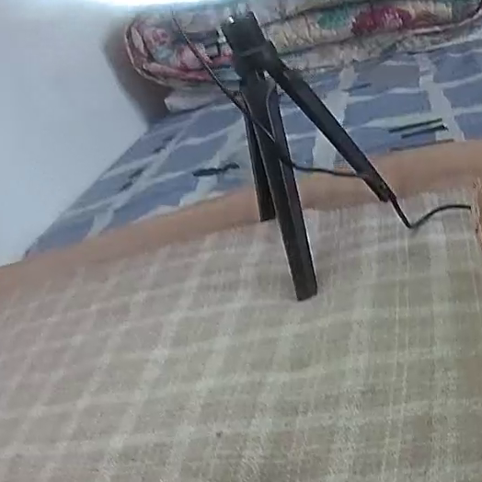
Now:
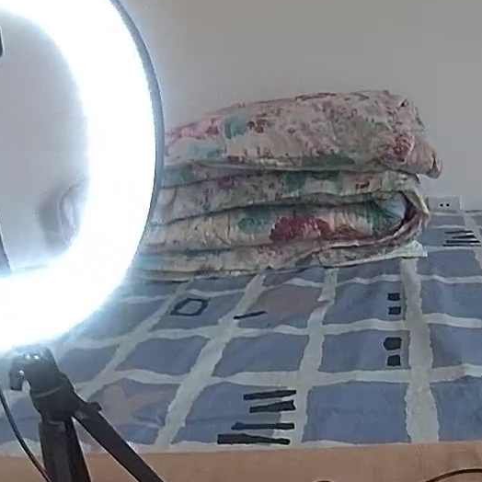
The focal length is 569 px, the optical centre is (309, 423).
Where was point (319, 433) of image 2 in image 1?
out of view
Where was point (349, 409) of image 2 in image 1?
out of view
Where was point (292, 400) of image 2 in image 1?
[441, 125]
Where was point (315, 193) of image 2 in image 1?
out of view
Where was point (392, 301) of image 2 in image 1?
out of view
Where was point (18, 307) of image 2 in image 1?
out of view
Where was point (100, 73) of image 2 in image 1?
out of view
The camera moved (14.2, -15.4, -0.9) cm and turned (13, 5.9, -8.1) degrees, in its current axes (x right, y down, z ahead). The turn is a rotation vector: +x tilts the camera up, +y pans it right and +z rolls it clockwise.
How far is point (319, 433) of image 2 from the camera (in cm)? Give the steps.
Match in image 1: out of view, so can't triangulate
Estimated depth ≈ 58.5 cm
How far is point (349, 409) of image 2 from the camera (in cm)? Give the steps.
Match in image 1: out of view, so can't triangulate
Estimated depth ≈ 61.8 cm
